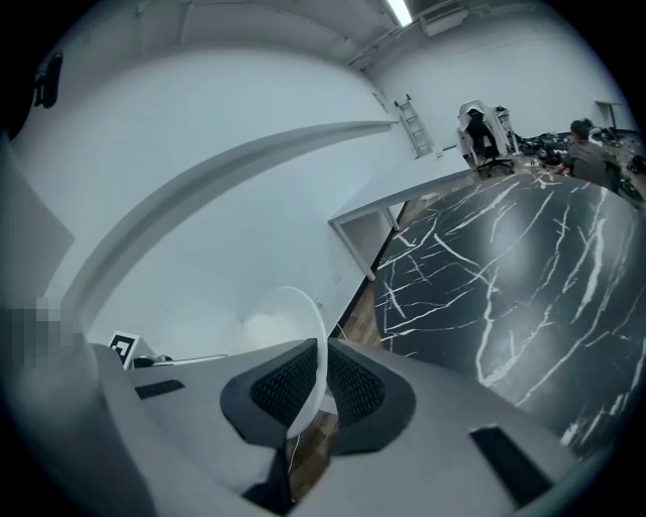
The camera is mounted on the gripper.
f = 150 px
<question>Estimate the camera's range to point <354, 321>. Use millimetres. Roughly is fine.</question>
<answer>1212 millimetres</answer>
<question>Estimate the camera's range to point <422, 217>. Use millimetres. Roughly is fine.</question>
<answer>478 millimetres</answer>
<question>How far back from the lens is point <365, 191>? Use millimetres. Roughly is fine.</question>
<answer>1296 millimetres</answer>
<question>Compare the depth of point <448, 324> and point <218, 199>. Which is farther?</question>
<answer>point <218, 199></answer>
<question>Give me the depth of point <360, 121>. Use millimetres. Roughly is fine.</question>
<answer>1495 millimetres</answer>
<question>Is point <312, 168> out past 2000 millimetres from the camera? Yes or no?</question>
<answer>no</answer>
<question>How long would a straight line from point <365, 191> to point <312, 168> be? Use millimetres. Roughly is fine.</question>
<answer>519 millimetres</answer>
